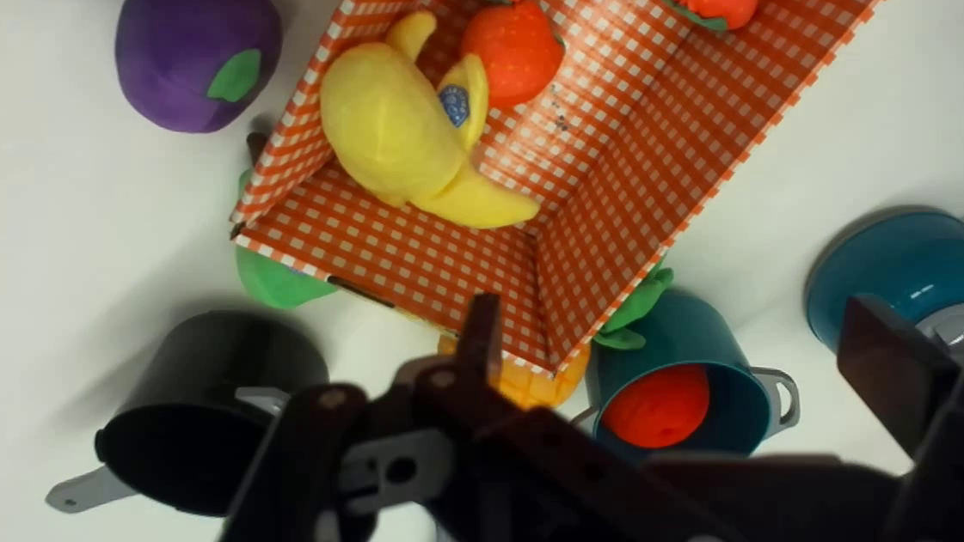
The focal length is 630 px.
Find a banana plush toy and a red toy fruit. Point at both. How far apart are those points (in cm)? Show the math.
Banana plush toy: at (403, 128), depth: about 25.2 cm
Red toy fruit: at (656, 411), depth: about 40.2 cm
Offset across the image: about 20.1 cm
Depth offset = 40.2 - 25.2 = 15.0 cm
Total distance = sqrt(offset across the image^2 + depth offset^2) = sqrt(20.1^2 + 15.0^2) = 25.1 cm
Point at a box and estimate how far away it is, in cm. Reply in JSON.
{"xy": [667, 96], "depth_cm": 34.5}
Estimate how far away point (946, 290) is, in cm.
38.8
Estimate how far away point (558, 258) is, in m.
0.373
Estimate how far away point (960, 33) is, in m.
0.370
